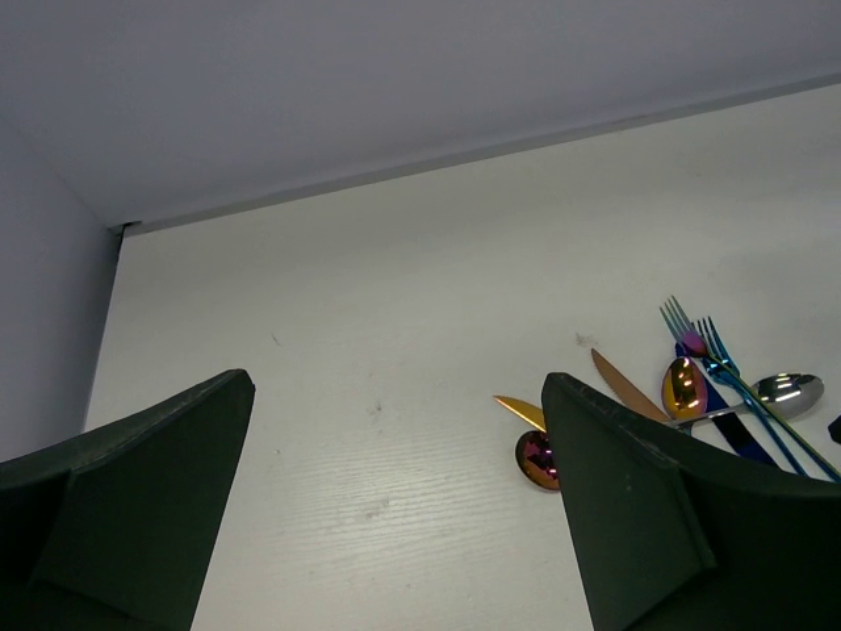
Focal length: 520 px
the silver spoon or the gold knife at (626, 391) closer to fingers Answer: The gold knife
